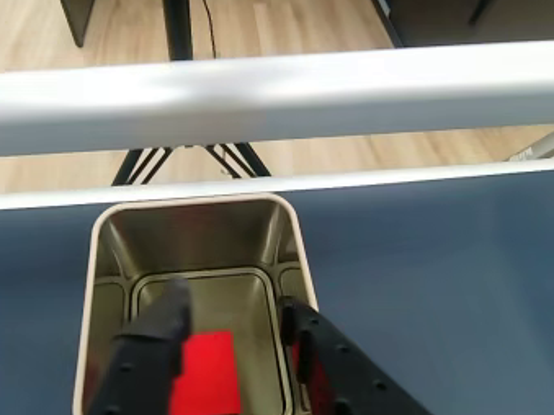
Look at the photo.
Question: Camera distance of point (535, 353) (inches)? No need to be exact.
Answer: 10 inches.

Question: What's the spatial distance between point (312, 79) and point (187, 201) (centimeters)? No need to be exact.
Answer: 9 centimeters.

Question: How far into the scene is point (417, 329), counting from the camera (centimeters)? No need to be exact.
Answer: 25 centimeters.

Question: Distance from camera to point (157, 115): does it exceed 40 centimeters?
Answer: No.

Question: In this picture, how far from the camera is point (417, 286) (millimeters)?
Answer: 257 millimeters.

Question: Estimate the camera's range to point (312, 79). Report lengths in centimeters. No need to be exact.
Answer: 20 centimeters.

